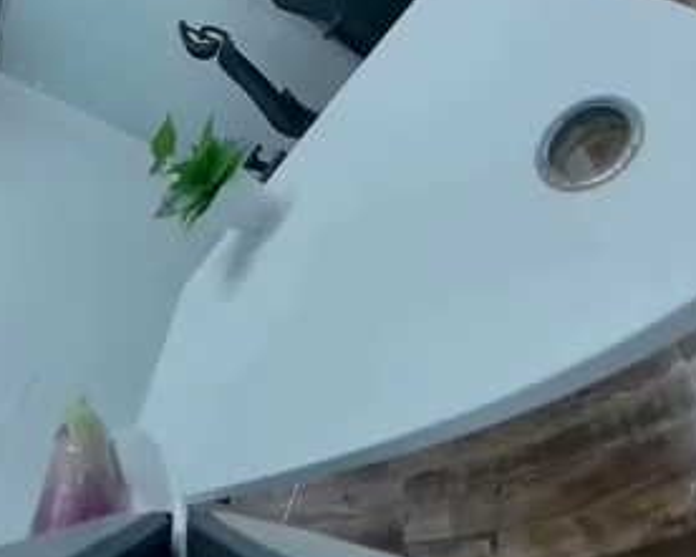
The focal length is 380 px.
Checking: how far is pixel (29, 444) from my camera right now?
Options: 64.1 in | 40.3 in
40.3 in
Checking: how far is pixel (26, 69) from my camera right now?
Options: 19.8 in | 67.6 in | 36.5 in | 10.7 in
67.6 in
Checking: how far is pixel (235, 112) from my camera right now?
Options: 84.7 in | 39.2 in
84.7 in
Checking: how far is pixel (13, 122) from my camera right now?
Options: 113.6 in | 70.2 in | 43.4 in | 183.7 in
70.2 in
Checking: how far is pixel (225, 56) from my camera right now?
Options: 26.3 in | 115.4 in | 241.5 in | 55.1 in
55.1 in
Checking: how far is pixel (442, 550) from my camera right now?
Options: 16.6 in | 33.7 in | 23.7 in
33.7 in
